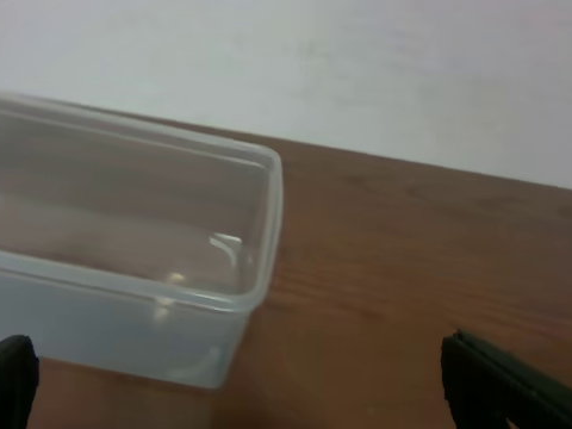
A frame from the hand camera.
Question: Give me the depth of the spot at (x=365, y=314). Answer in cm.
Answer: 34.3 centimetres

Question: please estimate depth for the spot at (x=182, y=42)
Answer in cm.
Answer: 53.1 centimetres

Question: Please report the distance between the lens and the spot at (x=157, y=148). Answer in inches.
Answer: 13.3 inches

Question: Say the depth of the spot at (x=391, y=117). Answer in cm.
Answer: 60.9 centimetres

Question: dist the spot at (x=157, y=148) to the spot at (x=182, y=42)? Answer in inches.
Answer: 10.5 inches

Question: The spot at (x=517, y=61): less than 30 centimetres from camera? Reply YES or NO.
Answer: NO

